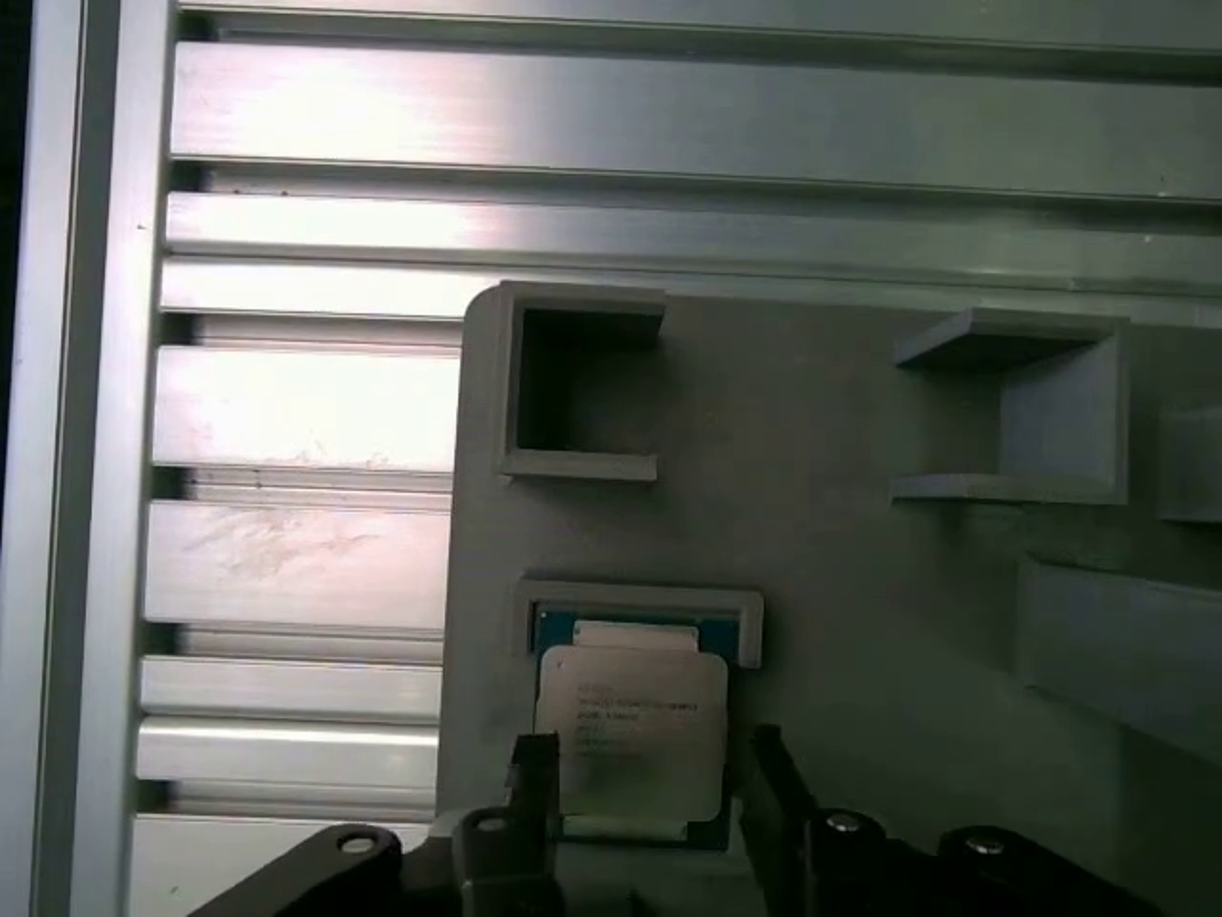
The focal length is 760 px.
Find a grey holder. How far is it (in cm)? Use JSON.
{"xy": [1058, 367], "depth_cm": 16.4}
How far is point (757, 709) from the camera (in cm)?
18.6
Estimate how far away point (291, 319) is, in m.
0.197
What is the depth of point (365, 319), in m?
0.196
